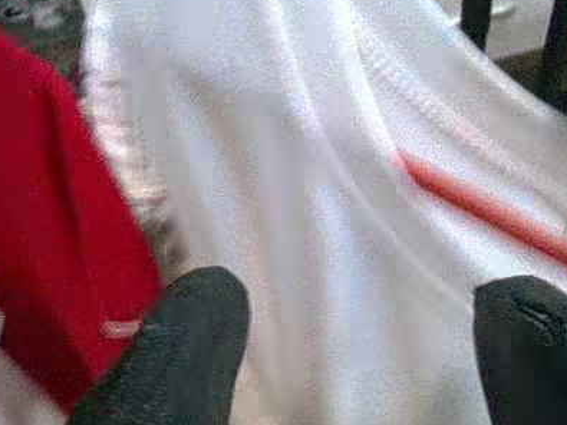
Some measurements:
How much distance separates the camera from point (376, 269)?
Approx. 0.175 m
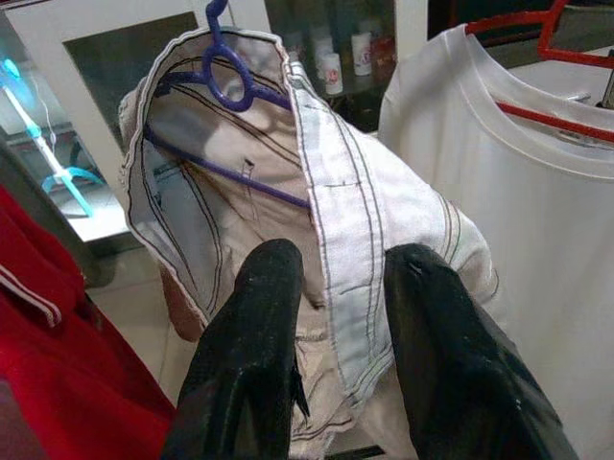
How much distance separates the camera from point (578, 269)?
Approx. 0.336 m
